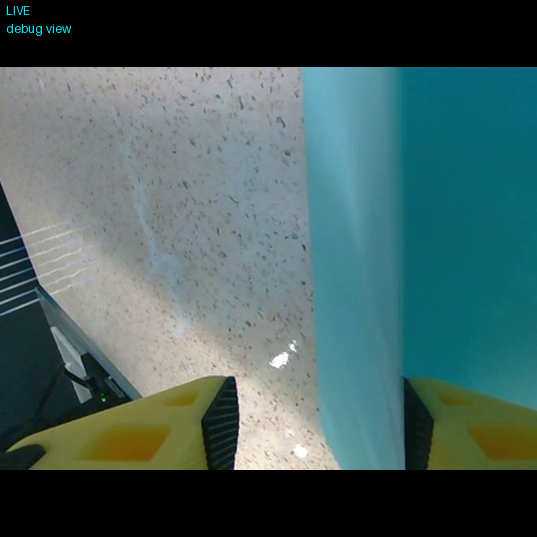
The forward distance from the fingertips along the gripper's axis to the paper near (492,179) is 2.7 centimeters.
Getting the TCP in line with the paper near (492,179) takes 3.9 centimeters to the right and 3.8 centimeters up.
